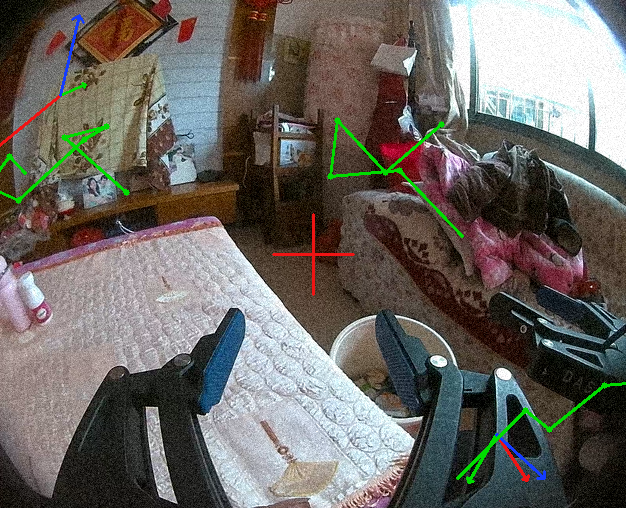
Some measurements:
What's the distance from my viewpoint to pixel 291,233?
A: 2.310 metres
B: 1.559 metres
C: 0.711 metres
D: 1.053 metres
B
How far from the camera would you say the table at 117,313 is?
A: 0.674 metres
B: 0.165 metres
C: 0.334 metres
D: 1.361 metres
C
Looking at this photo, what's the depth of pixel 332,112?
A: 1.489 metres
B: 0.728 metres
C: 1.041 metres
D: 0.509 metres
A
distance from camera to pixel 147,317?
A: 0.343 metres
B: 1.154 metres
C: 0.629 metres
A
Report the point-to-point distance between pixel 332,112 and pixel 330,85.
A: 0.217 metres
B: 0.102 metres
A
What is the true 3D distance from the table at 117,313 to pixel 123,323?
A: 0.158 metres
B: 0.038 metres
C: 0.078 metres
B
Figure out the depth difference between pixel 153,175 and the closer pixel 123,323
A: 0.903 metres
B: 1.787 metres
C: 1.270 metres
A
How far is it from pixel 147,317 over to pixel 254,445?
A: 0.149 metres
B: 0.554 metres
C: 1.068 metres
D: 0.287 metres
D
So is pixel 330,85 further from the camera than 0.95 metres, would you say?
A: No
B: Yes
B
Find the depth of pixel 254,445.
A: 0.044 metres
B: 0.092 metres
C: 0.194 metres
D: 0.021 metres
C
